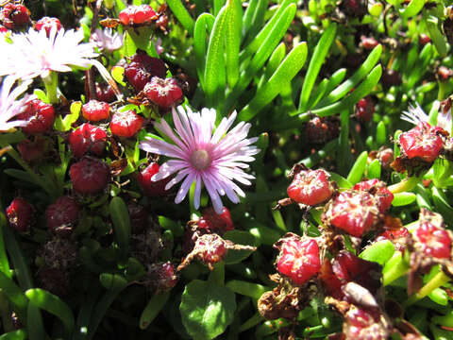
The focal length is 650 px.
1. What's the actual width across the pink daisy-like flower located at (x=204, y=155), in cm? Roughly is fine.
approximately 3 centimetres
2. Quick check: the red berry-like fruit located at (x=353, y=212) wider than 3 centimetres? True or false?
false
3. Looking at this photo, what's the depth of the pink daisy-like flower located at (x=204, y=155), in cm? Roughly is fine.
approximately 19 centimetres
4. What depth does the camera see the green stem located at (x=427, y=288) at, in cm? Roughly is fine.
approximately 17 centimetres
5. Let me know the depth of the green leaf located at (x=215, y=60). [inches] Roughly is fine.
approximately 8 inches
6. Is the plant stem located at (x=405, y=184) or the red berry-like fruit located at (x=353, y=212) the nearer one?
the red berry-like fruit
